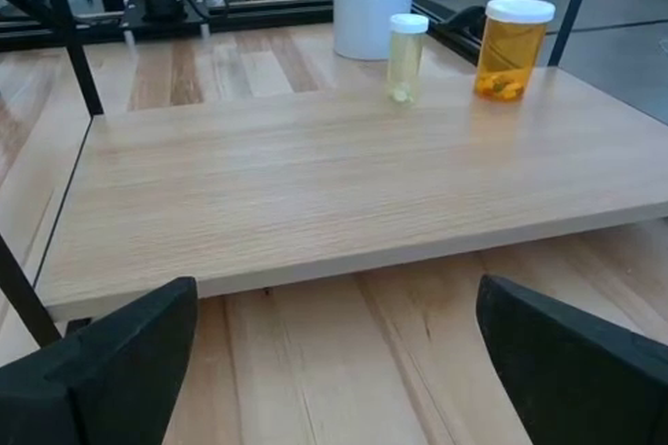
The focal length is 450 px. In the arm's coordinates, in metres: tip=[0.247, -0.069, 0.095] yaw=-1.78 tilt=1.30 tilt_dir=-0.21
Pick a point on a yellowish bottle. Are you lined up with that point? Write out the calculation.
Yellowish bottle: pixel (406, 54)
Spot straight below the gripper: below the image
Error right in the image ≈ 0.073 m
Error up in the image ≈ 0.271 m
Image right, in the arm's axes = (cos(yaw), sin(yaw)) = (cos(-1.78), sin(-1.78)) = (-0.208, -0.978)
Image up, in the arm's axes = (-sin(yaw), cos(yaw)) = (0.978, -0.208)
Move = error right × image right + error up × image up = 0.073 × (-0.208, -0.978) + 0.271 × (0.978, -0.208) = (0.250, -0.128) m
Goal = tip + move = (0.247, -0.069) + (0.250, -0.128) = (0.497, -0.197) m
Length of the move = √(0.250² + (-0.128)²) = 0.281 m
Lined up (within 0.02 m)? 0.281 ≥ 0.02, so no
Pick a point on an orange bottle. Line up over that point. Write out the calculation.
Orange bottle: pixel (510, 46)
Spot straight below the gripper: below the image
Error right in the image ≈ 0.155 m
Error up in the image ≈ 0.277 m
Image right, in the arm's axes = (cos(yaw), sin(yaw)) = (cos(-1.78), sin(-1.78)) = (-0.208, -0.978)
Image up, in the arm's axes = (-sin(yaw), cos(yaw)) = (0.978, -0.208)
Move = error right × image right + error up × image up = 0.155 × (-0.208, -0.978) + 0.277 × (0.978, -0.208) = (0.239, -0.209) m
Goal = tip + move = (0.247, -0.069) + (0.239, -0.209) = (0.486, -0.278) m
Length of the move = √(0.239² + (-0.209)²) = 0.317 m
Lined up before moving (within 0.02 m)? 0.317 ≥ 0.02, so no
